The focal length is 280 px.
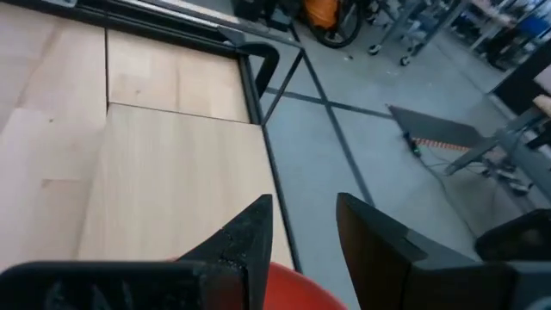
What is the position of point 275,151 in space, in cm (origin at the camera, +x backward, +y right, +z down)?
(-168.7, -0.5, -3.2)

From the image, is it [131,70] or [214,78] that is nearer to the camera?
[131,70]

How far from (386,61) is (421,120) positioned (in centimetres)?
106.3

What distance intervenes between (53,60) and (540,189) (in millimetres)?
2534

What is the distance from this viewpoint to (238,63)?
1.862 ft

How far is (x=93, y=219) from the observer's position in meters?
0.250

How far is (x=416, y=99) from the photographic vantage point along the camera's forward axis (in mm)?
3024

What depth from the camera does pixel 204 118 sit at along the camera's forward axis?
14.76 inches

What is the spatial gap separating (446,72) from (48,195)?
4.886 m

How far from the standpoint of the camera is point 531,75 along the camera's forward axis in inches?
142.60

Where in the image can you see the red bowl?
(293, 288)

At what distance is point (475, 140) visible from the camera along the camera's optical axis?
2965mm

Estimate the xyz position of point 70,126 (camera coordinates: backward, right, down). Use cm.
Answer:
(-33.7, -25.3, -3.8)

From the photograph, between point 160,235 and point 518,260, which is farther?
point 518,260

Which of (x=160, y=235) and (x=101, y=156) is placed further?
(x=101, y=156)

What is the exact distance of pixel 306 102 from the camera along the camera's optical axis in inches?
84.52

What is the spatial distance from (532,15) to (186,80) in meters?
6.110

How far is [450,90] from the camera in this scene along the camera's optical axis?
365.2 centimetres
